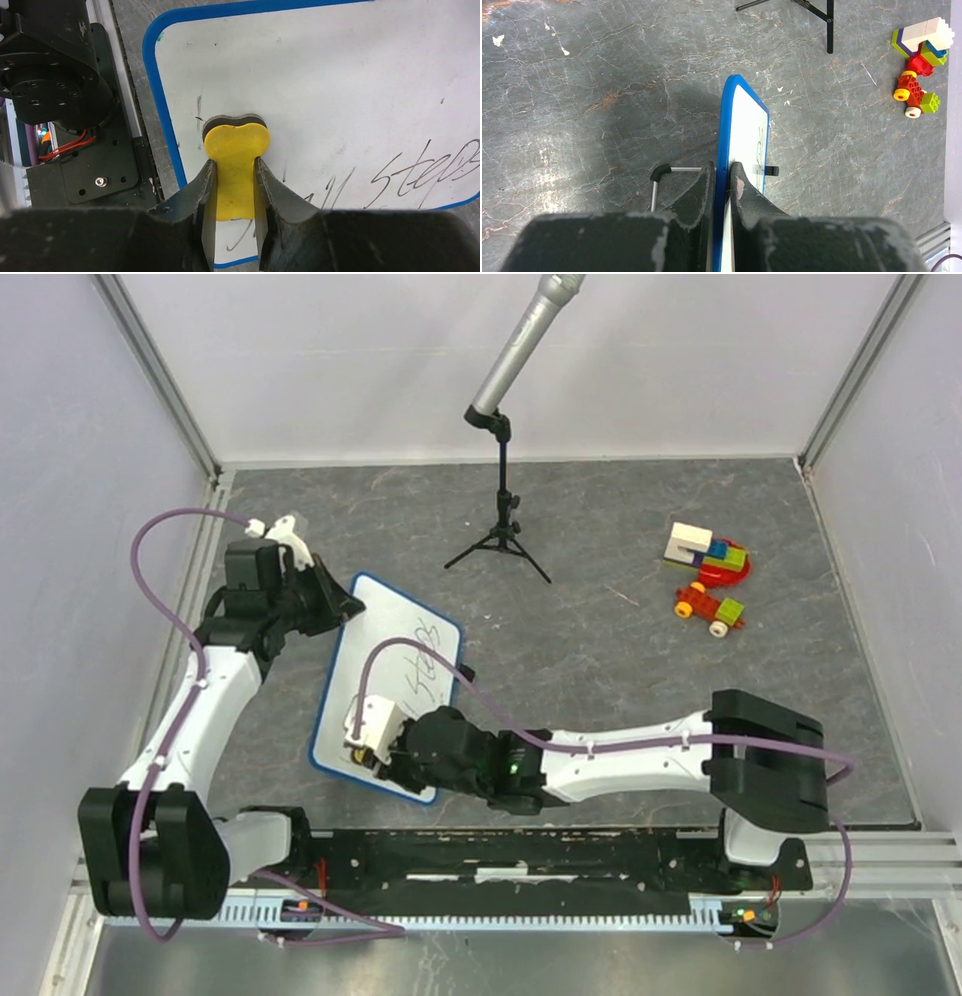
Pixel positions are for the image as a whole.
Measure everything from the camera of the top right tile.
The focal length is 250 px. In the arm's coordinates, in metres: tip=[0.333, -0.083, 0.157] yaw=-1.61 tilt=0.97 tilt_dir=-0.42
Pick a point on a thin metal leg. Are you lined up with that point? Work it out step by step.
Thin metal leg: at (654, 195)
Going straight down, the gripper lands at: (663, 152)
Error right in the image ≈ -0.010 m
Error up in the image ≈ -0.047 m
Image right, in the arm's axes = (cos(yaw), sin(yaw)) = (cos(-1.61), sin(-1.61)) = (-0.039, -0.999)
Image up, in the arm's axes = (-sin(yaw), cos(yaw)) = (0.999, -0.039)
Move = error right * image right + error up * image up = -0.010 * (-0.039, -0.999) + (-0.047) * (0.999, -0.039) = (-0.047, 0.012) m
Goal = tip + move = (0.333, -0.083) + (-0.047, 0.012) = (0.286, -0.071) m
Distance to move = sqrt((-0.047)^2 + 0.012^2) = 0.049 m
Lined up (within 0.02 m)? 0.049 >= 0.02, so no
